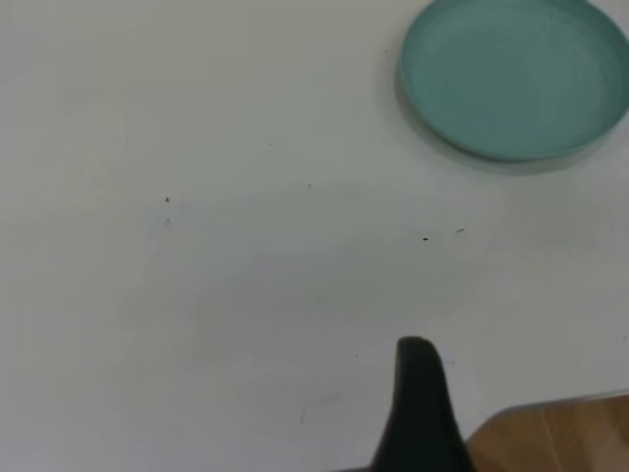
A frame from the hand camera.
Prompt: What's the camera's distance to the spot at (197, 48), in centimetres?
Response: Approximately 57.0 cm

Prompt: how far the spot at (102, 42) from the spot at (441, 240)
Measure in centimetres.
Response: Approximately 37.1 cm

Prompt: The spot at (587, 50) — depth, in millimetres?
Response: Approximately 551 mm

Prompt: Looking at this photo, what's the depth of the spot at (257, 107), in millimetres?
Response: Approximately 538 mm

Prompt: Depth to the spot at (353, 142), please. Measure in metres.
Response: Approximately 0.518 m

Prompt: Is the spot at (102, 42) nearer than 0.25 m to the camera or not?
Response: No

